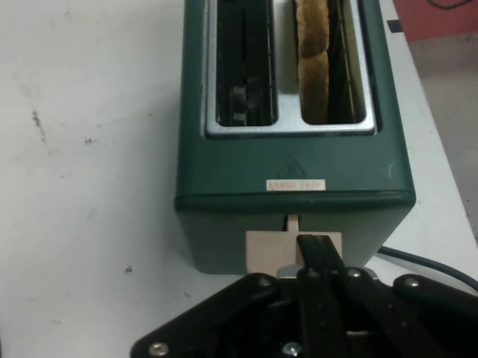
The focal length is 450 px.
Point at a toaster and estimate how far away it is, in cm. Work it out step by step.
Position in the image: (291, 187)
Endpoints: (179, 136), (403, 136)
Size in the image = 403 - 179 = 224 px
True size: about 12.3 cm
Distance from the camera = focal length * true size / size in the image = 450 * 12.3 / 224 = 24.7 cm
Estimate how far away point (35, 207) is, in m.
0.409
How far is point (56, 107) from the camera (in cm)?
45.8
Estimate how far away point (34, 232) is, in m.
0.399
